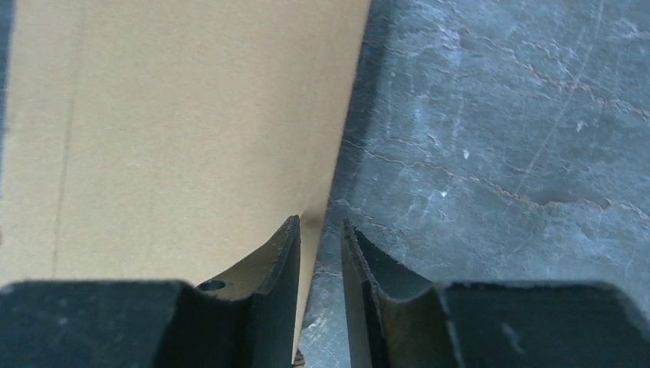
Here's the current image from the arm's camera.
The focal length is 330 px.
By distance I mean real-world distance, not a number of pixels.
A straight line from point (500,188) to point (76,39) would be 233 mm long.
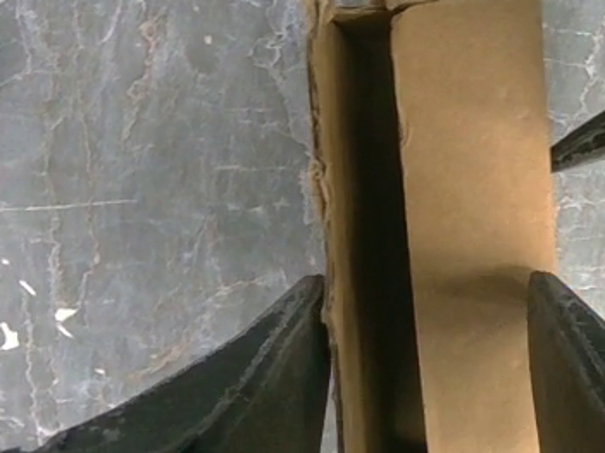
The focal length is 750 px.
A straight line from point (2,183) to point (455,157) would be 220 mm long.
